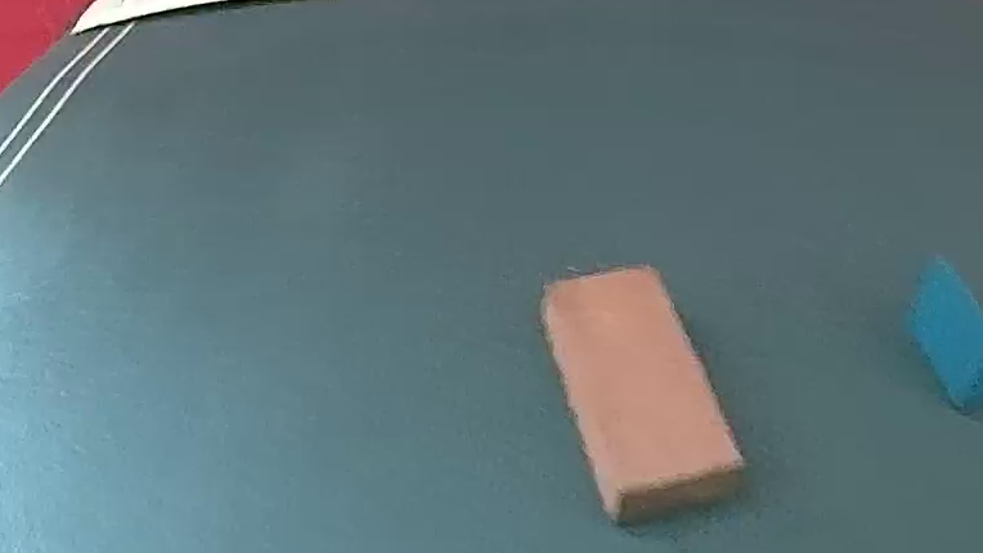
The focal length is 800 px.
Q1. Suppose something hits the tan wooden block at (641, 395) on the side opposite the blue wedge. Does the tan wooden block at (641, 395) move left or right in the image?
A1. right

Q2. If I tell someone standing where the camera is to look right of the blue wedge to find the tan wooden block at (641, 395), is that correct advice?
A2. no

